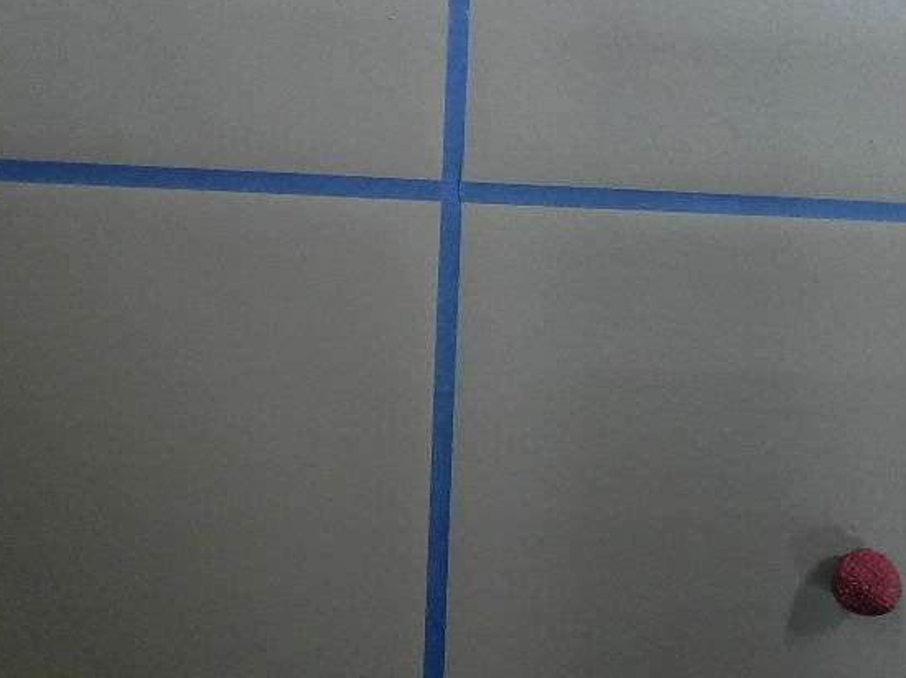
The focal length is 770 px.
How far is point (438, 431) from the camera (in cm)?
36.1
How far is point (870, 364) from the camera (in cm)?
37.8
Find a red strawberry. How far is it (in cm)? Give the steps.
Location: (867, 583)
Opposite edges: (866, 550), (866, 614)
Size in pixels = 614 − 550 = 64 px
Real size ≈ 2.9 cm
Depth = focal length × real size ÷ size in pixels = 770 × 2.9 ÷ 64 = 34.9 cm
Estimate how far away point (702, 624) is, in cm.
37.4
